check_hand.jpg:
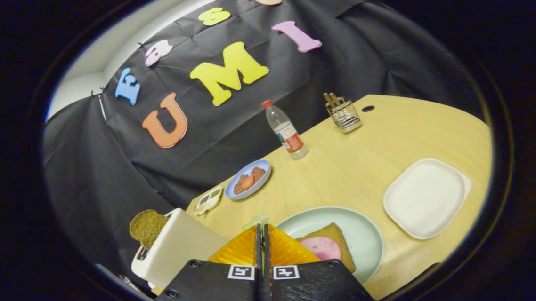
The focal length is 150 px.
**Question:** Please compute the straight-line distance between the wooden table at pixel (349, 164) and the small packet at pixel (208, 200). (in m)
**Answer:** Around 0.576 meters, point to point.

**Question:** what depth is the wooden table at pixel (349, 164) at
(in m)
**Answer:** The camera is 0.333 meters from the wooden table at pixel (349, 164).

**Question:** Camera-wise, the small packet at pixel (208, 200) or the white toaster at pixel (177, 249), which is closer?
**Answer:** Pretty sure it's the white toaster.

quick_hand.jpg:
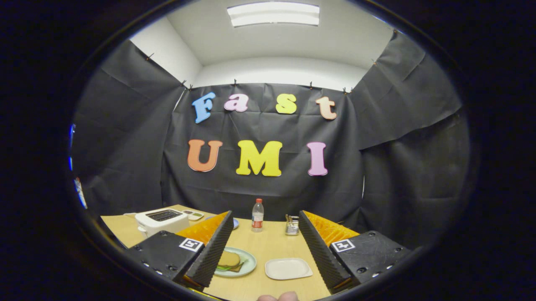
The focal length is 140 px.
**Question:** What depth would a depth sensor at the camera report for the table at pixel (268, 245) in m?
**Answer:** The table at pixel (268, 245) sits about 0.481 meters away.

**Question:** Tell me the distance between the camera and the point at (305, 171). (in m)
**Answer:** Close to 1.040 meters.

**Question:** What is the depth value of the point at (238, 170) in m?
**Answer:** About 1.040 meters.

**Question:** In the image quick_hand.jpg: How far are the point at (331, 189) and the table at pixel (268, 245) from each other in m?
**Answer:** Roughly 0.753 meters.

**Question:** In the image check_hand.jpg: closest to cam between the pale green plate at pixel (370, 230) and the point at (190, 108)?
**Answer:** The pale green plate at pixel (370, 230) is in front.

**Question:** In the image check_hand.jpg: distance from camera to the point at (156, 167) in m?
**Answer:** Its depth is about 0.758 meters.

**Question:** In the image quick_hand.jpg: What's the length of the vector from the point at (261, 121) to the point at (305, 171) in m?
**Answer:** Roughly 0.604 meters.

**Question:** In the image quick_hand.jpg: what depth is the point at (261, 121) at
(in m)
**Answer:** It's roughly 1.137 meters from the lens.

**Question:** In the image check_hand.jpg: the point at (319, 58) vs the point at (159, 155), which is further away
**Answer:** The farther one is the point at (159, 155).

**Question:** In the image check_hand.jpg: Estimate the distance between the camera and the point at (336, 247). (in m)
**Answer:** Depth: 0.148 meters.

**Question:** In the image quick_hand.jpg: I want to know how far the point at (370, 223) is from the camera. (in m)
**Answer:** I'd say 0.679 meters.

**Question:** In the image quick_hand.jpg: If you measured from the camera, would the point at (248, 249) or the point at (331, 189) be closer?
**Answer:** The point at (248, 249), it seems.

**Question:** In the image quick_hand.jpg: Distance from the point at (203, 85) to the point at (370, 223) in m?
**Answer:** The distance is about 2.252 meters.

